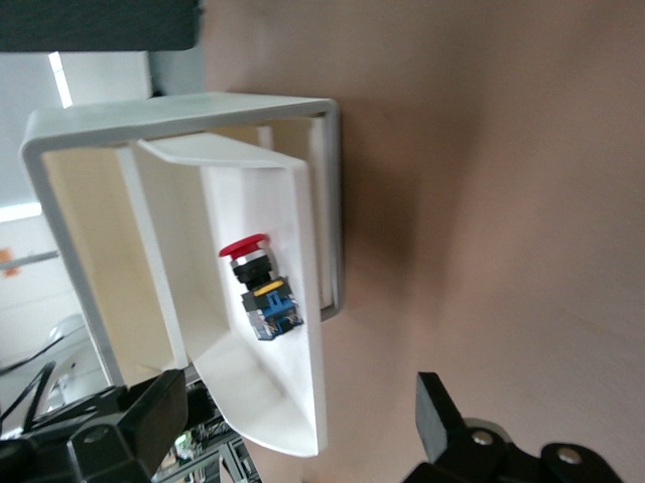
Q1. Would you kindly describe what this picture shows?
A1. A red push button with a black and blue body rests in a white container with an angled inner piece on a plain brownish surface, with black gripper parts along the bottom edge.

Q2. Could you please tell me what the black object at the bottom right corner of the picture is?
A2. Part of a gripper

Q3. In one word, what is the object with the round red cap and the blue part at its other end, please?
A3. Button

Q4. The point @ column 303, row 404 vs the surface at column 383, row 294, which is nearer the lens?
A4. point @ column 303, row 404

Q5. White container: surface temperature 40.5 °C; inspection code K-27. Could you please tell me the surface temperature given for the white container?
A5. 40.5 °C

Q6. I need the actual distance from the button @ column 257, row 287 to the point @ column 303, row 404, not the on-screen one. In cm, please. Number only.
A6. 13.7

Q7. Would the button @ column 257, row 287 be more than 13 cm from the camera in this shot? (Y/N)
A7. Y

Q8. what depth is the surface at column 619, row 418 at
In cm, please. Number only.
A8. 26.4

